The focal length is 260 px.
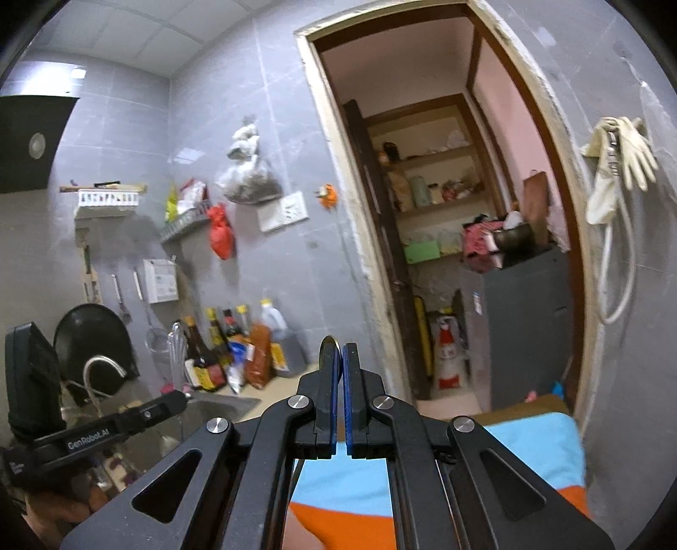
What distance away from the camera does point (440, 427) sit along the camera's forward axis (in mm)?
67

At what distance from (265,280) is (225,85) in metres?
0.848

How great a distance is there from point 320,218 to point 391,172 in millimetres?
1357

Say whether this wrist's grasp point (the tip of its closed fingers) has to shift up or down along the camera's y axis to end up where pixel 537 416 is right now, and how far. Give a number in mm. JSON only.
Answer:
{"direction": "down", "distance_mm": 172}

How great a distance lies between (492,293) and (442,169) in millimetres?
1283

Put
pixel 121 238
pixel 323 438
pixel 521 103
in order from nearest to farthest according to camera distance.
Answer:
pixel 323 438 < pixel 121 238 < pixel 521 103

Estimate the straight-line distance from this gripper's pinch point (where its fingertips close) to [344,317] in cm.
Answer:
65.4

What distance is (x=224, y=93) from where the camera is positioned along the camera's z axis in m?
0.784

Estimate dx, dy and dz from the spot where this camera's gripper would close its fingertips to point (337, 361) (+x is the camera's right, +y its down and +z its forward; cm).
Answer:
(-0.1, -0.4, -2.6)

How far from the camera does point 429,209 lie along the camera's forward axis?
1867 millimetres

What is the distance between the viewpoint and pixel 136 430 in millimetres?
114

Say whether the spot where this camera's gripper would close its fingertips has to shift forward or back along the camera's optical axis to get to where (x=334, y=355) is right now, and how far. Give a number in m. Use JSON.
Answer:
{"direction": "back", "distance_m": 0.022}

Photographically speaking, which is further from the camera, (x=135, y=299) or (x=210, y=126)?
(x=210, y=126)

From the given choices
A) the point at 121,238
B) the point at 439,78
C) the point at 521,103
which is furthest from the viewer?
the point at 439,78

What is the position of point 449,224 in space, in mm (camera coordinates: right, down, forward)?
(871, -449, 1831)

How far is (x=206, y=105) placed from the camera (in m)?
0.824

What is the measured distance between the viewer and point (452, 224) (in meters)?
1.823

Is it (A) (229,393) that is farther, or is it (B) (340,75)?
(B) (340,75)

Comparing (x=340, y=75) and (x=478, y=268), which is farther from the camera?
(x=340, y=75)

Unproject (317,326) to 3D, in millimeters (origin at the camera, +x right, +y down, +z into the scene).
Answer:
(-57, 138, 812)

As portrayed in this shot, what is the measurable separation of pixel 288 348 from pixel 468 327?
42.40 inches

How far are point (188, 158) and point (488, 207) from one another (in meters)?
1.974

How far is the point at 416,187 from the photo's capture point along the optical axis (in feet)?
5.987

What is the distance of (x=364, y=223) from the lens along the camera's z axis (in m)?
0.727

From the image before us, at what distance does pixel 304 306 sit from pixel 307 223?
25.8 cm

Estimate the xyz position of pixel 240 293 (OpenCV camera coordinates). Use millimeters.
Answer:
(-347, 39, 896)

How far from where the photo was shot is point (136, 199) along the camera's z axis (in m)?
0.671
